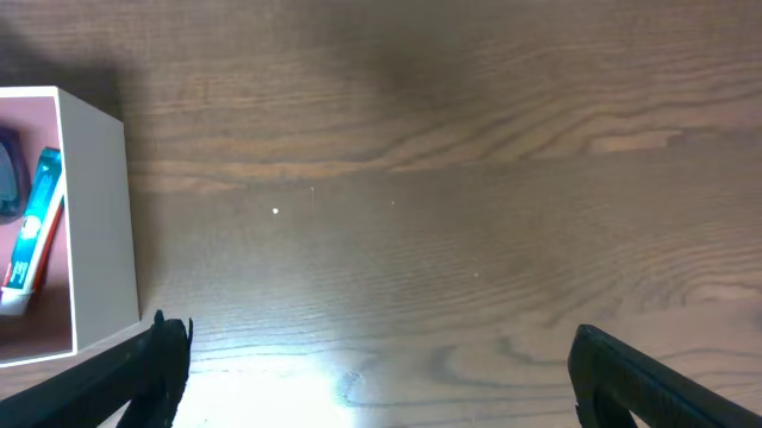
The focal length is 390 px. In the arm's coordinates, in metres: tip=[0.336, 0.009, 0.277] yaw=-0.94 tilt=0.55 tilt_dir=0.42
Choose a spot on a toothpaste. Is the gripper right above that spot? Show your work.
Toothpaste: at (45, 197)
Spot straight below the gripper: (341, 278)
Offset right in the picture ≈ -0.255 m
Offset up in the picture ≈ 0.070 m
Picture right, in the arm's axes = (cos(yaw), sin(yaw)) = (cos(-0.94), sin(-0.94)) = (0.590, -0.808)
Picture up, in the arm's axes = (-sin(yaw), cos(yaw)) = (0.808, 0.590)
Move = offset right × picture right + offset up × picture up = -0.255 × (0.590, -0.808) + 0.070 × (0.808, 0.590) = (-0.094, 0.247) m
Goal = tip + move = (0.336, 0.009) + (-0.094, 0.247) = (0.242, 0.256) m
Length of the move = √((-0.094)² + 0.247²) = 0.264 m
Lined up (within 0.02 m)? 0.264 ≥ 0.02, so no
